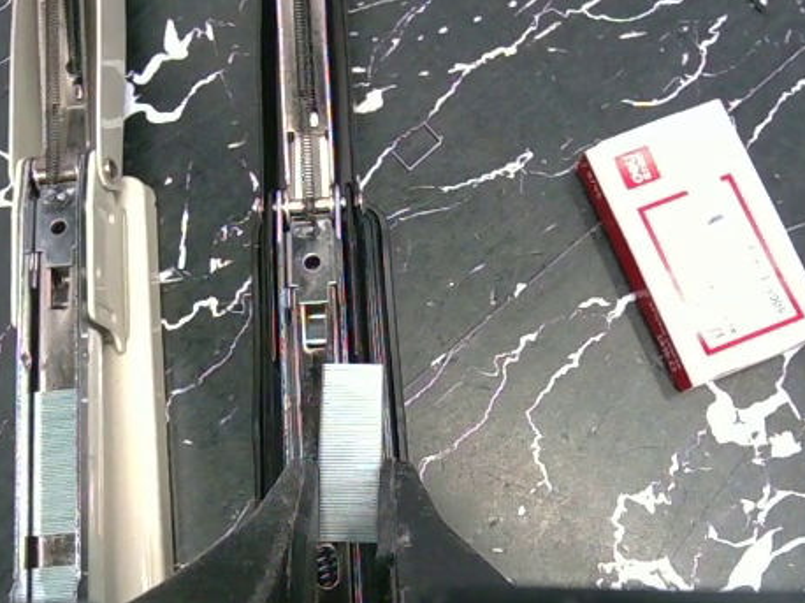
**Question:** For a two-finger grasp, how wide is the small white box (inches)? Just the number.
**Answer:** 1.6

**Question:** Depth estimate for the red label near (635,164), please. I need it in inches. Just the number.
**Answer:** 7.8

**Question:** Between the red label near (635,164) and the small white box near (728,301), how far is it (inches)? Just the number.
**Answer:** 1.7

**Question:** Need the small white box's length. I need it in inches. Just the number.
**Answer:** 2.7

